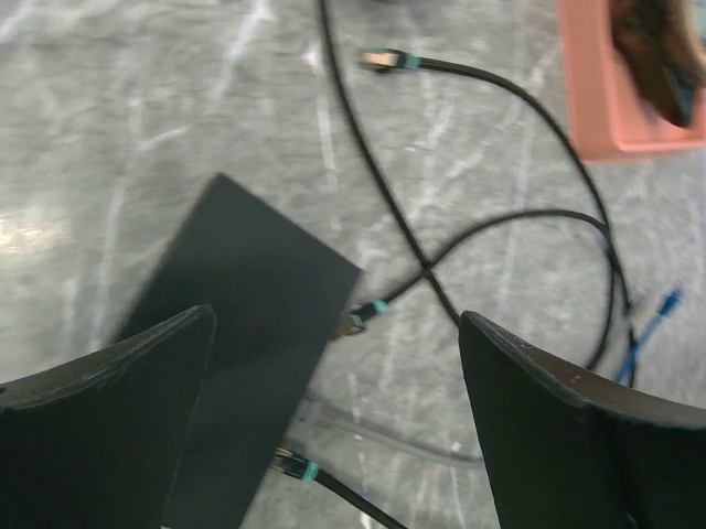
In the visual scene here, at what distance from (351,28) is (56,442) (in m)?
0.29

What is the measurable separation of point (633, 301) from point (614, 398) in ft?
1.58

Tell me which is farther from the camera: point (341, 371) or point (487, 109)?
point (487, 109)

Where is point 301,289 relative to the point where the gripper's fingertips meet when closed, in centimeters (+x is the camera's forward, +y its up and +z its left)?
(8.5, 0.6, 2.1)

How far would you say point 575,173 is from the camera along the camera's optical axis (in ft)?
1.37

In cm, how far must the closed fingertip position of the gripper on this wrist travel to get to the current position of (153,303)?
9.5

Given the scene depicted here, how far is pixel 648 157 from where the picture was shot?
18.87 inches

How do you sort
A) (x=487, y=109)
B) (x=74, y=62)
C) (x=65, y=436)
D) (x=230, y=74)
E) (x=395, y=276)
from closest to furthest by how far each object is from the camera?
(x=65, y=436), (x=74, y=62), (x=230, y=74), (x=395, y=276), (x=487, y=109)

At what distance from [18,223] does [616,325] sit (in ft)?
1.66

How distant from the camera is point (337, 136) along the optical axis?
276 mm

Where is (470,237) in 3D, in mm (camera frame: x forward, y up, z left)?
(335, 23, -92)

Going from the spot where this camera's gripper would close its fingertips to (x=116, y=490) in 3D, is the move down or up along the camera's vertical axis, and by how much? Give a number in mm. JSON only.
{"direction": "down", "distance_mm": 30}

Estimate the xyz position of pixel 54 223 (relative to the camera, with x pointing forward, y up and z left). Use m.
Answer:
(0.196, 0.020, 0.136)

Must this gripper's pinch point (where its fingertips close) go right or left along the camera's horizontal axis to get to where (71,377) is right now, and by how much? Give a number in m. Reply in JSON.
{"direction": "left", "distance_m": 0.049}

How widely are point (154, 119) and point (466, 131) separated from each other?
22.7cm

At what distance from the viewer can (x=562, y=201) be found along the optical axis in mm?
406

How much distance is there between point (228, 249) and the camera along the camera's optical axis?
21.4 centimetres

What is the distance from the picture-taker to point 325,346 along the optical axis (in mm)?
242

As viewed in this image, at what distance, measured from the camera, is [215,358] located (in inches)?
8.23

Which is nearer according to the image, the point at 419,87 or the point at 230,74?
the point at 230,74

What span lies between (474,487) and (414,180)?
24.4 centimetres

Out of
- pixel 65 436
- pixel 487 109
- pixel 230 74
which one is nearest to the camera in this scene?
pixel 65 436

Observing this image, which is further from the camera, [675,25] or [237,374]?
[675,25]

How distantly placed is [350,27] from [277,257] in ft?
0.55

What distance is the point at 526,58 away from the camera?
381 millimetres

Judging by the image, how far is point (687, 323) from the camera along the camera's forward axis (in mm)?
551

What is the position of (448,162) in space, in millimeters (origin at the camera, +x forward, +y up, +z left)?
(327, 80, -74)
